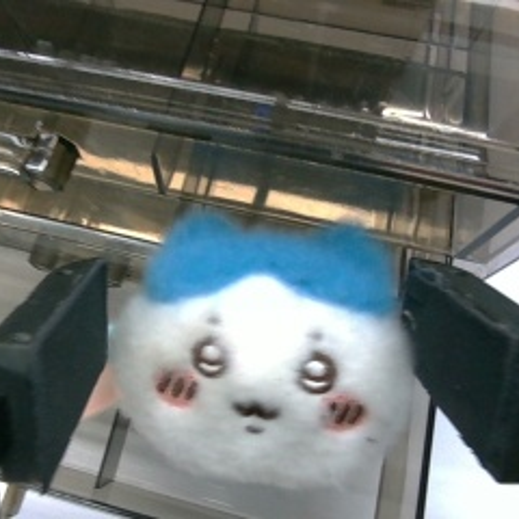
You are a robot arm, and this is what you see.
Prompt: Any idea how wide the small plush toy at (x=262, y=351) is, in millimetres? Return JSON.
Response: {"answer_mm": 52}

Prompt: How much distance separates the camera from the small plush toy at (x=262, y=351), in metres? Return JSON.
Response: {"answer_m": 0.076}

